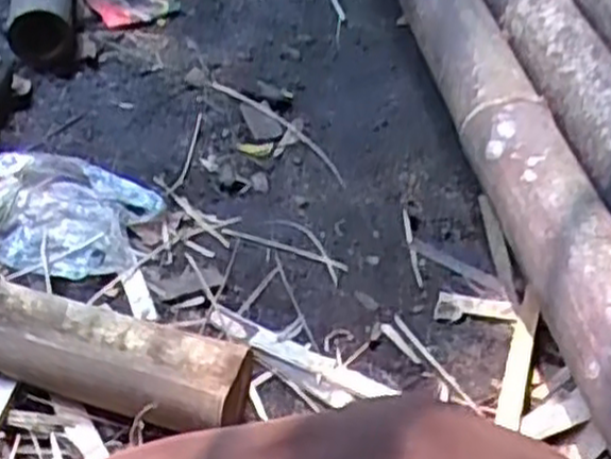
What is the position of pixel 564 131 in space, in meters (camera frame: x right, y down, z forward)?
(0.258, -0.097, 0.915)

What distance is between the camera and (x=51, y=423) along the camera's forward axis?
27.43 inches

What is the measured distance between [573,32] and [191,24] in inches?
19.90

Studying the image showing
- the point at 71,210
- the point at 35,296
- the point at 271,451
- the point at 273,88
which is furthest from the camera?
the point at 273,88

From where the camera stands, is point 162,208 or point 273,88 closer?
point 162,208

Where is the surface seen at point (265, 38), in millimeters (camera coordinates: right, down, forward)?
(-61, -274, 1242)

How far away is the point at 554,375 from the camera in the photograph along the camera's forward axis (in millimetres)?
823

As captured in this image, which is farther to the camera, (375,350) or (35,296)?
(375,350)

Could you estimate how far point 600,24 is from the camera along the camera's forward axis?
1051 mm

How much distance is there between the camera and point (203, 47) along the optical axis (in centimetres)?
119.4

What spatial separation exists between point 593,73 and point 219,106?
1.407 ft

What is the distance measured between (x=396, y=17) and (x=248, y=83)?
0.266 meters

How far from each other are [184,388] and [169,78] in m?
0.571

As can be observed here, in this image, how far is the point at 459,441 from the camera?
415mm

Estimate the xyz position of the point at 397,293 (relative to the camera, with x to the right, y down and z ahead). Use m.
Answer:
(0.093, 0.067, 0.893)

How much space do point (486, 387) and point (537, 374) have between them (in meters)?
0.052

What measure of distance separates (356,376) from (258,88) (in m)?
0.476

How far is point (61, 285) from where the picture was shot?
0.833m

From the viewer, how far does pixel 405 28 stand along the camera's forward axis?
48.35 inches

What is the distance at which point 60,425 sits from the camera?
27.39 inches

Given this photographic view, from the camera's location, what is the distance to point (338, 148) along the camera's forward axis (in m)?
1.049

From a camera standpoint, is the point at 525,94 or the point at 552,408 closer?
the point at 552,408

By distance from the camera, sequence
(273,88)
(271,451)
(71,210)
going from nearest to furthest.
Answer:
(271,451)
(71,210)
(273,88)
